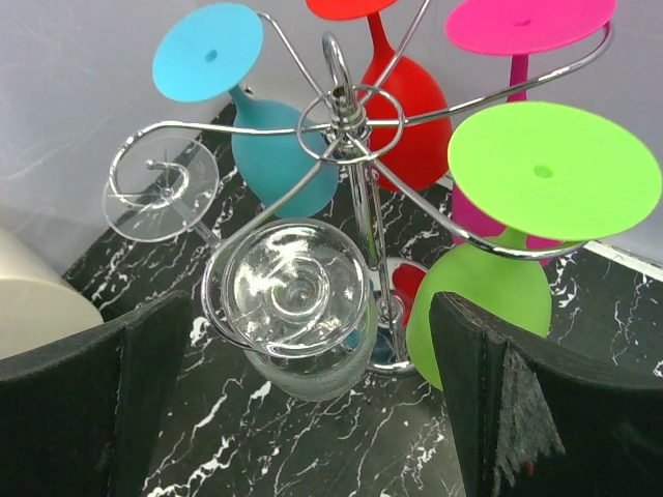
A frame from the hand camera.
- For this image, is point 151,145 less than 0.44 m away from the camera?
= yes
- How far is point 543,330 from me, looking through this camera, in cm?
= 21.4
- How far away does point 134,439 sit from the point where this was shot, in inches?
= 4.0
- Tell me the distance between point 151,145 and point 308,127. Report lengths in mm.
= 83
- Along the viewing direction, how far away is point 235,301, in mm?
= 154
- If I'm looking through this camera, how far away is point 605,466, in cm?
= 6.2
